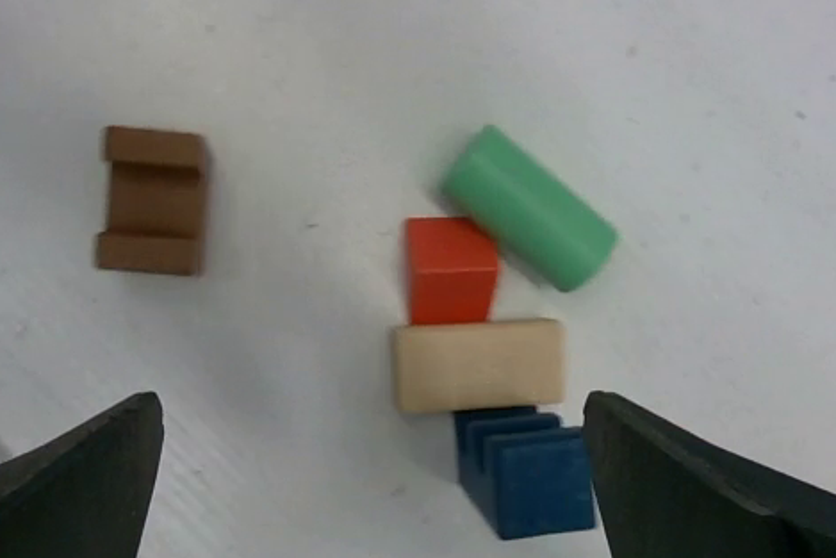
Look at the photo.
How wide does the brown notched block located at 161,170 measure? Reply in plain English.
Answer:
Close to 1 inch.
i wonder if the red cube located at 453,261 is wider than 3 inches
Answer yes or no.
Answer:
No
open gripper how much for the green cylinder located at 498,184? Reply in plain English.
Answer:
1 inch
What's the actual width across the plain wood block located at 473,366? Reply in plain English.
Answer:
About 1 inch across.
